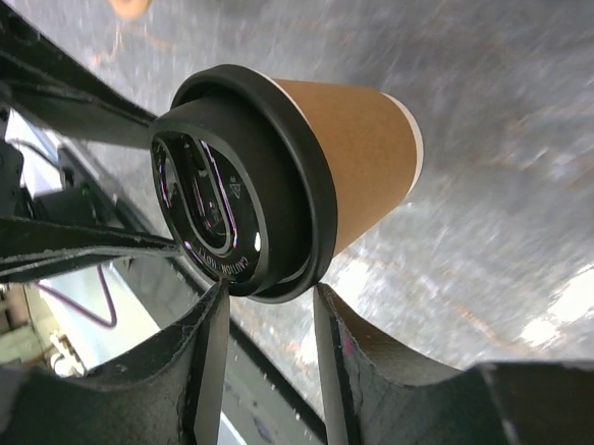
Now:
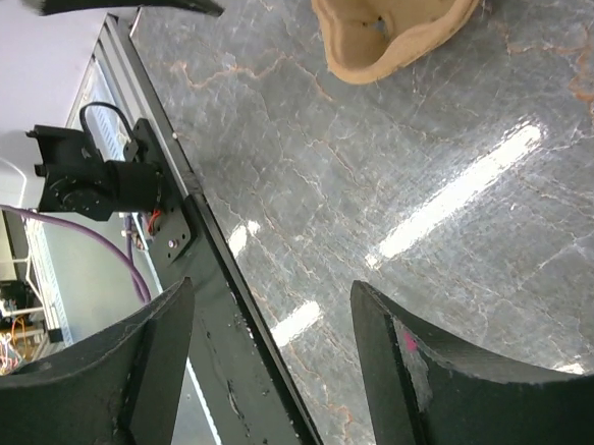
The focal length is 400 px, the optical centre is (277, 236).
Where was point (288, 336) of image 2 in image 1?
hidden
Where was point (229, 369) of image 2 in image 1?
hidden
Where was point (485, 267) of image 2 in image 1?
hidden
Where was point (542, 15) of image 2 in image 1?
out of view
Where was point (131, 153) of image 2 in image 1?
[64, 181]
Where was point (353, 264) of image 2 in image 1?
hidden
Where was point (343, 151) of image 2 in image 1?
hidden
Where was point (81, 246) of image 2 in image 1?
[75, 286]
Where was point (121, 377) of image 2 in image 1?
on the gripper
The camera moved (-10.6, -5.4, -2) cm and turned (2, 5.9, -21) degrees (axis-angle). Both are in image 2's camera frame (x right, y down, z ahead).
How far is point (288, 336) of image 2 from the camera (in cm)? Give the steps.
In image 1: hidden, so can't triangulate
Depth by eye: about 36.8 cm
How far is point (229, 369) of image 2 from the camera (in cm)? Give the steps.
In image 1: hidden, so can't triangulate
Depth by eye: about 42.5 cm
